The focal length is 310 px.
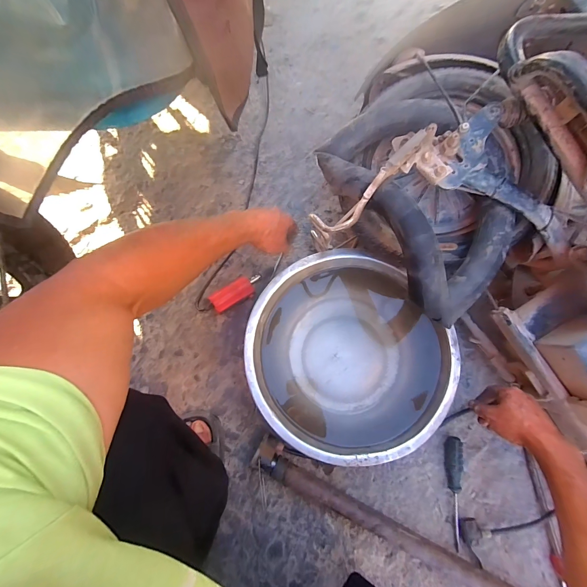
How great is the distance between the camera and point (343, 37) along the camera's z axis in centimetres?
88.7

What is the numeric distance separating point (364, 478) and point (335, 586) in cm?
18.2

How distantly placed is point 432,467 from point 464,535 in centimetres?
11.9

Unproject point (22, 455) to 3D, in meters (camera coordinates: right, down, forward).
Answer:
(-0.129, 0.077, 0.145)

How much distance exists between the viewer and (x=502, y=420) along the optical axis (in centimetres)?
44.3

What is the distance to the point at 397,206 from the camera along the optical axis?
428mm

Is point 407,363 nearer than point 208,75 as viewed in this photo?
No

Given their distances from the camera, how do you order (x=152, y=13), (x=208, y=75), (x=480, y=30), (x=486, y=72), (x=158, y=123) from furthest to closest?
(x=158, y=123) > (x=480, y=30) > (x=486, y=72) > (x=208, y=75) > (x=152, y=13)

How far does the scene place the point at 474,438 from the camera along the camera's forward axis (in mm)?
588

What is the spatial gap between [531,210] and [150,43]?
1.644ft

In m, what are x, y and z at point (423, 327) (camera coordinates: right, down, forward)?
(0.255, 0.068, 0.590)

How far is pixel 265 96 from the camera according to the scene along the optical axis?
806mm

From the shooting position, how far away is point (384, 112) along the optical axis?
49.1cm

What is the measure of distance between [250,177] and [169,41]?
0.45 meters

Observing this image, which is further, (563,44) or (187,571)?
(563,44)

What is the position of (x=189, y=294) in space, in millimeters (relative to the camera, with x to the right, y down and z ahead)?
(-223, 4, 663)

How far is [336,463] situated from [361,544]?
193 millimetres

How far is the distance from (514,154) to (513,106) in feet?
0.28

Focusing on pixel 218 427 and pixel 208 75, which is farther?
pixel 218 427

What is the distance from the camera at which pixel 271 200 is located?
73.1 cm

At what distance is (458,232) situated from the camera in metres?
0.51

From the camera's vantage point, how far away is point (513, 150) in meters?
0.50

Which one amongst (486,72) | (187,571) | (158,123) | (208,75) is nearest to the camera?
(187,571)
